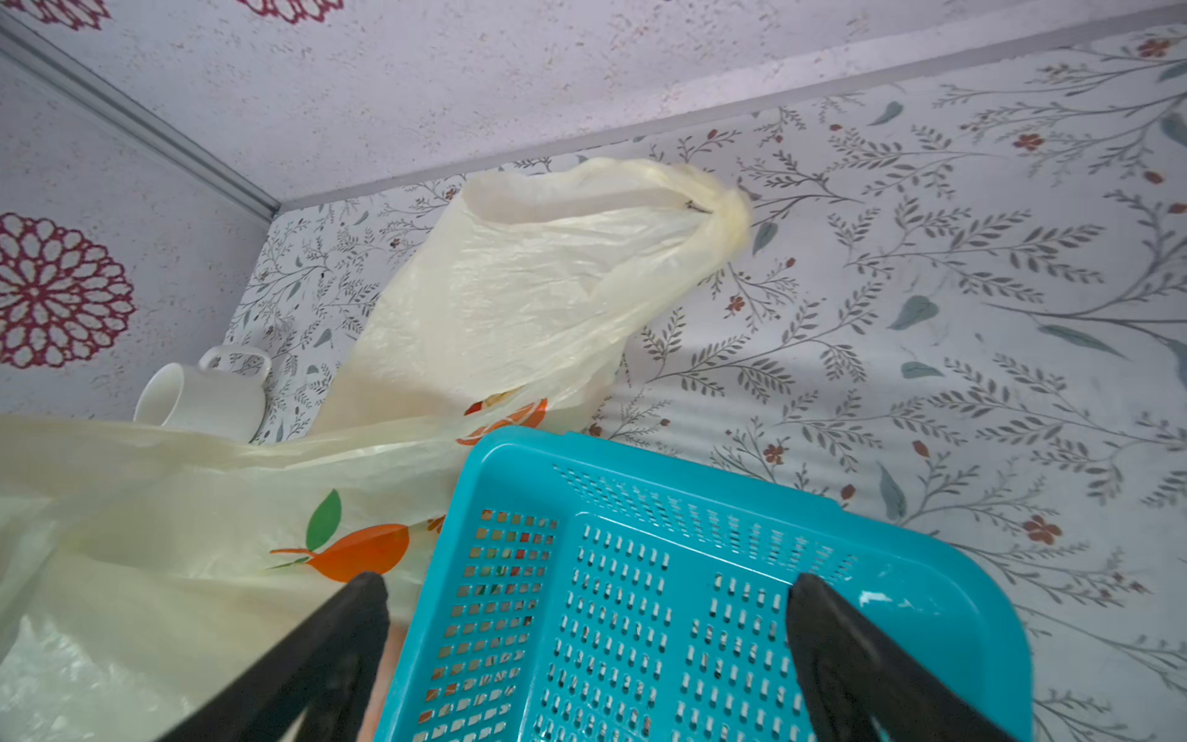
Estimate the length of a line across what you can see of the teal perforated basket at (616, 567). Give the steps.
Actual span: about 26.8 cm
Edges: (425, 584), (995, 584)
Span in pixels = 995 - 425 = 570 px
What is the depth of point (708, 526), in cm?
24.2
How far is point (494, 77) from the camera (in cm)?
44.9
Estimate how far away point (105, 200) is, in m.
0.55
